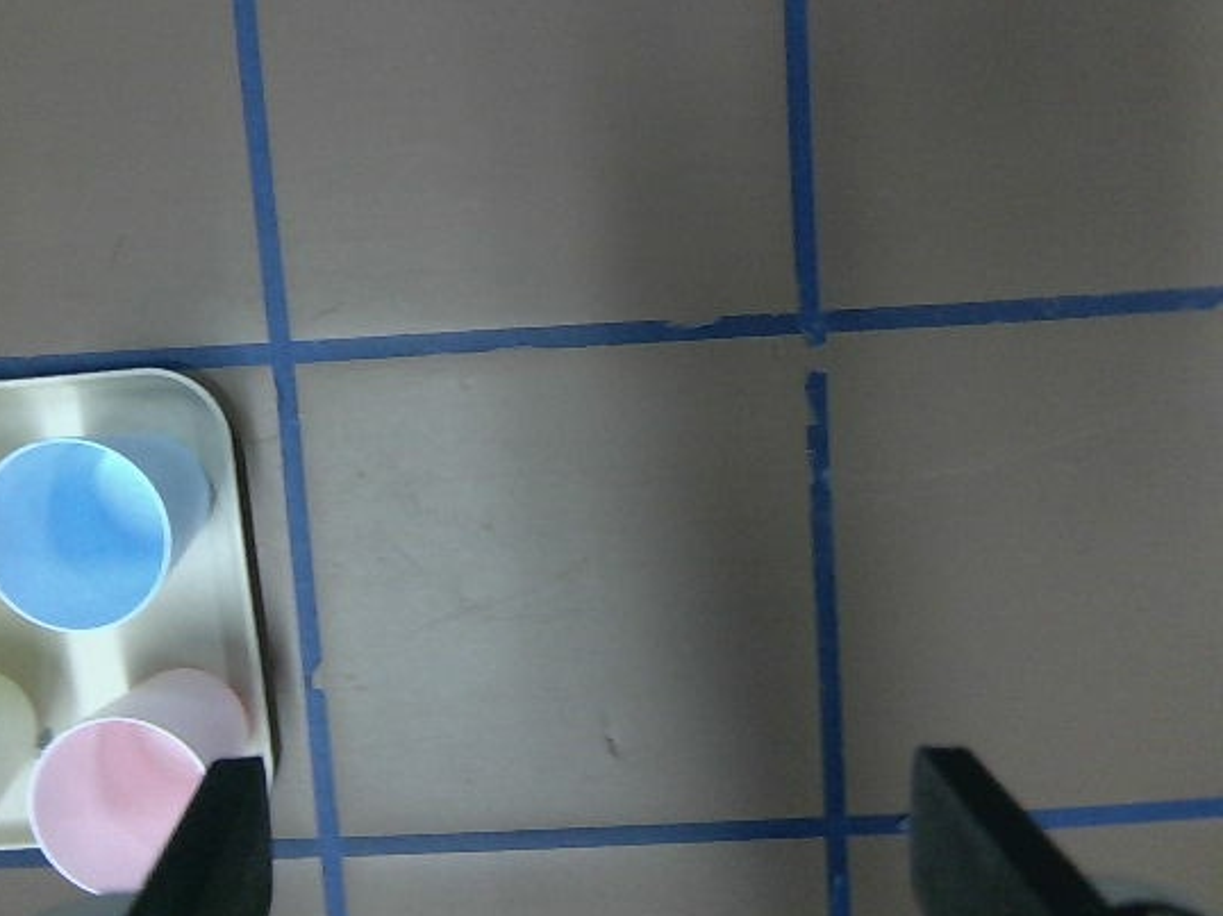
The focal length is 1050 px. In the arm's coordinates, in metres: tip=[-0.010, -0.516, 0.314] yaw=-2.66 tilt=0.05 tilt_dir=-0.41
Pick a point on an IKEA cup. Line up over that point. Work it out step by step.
IKEA cup: at (82, 519)
Going straight down, the gripper lands at: (557, 470)
Gap right in the picture ≈ -0.211 m
Gap up in the picture ≈ -0.015 m
Picture right, in the arm's axes = (cos(yaw), sin(yaw)) = (cos(-2.66), sin(-2.66)) = (-0.886, -0.463)
Picture up, in the arm's axes = (-sin(yaw), cos(yaw)) = (0.463, -0.886)
Move = gap right × picture right + gap up × picture up = -0.211 × (-0.886, -0.463) + (-0.015) × (0.463, -0.886) = (0.180, 0.111) m
Goal = tip + move = (-0.010, -0.516) + (0.180, 0.111) = (0.170, -0.405) m
Length of the move = √(0.180² + 0.111²) = 0.211 m
Lined up to begin with (within 0.02 m)? 0.211 ≥ 0.02, so no
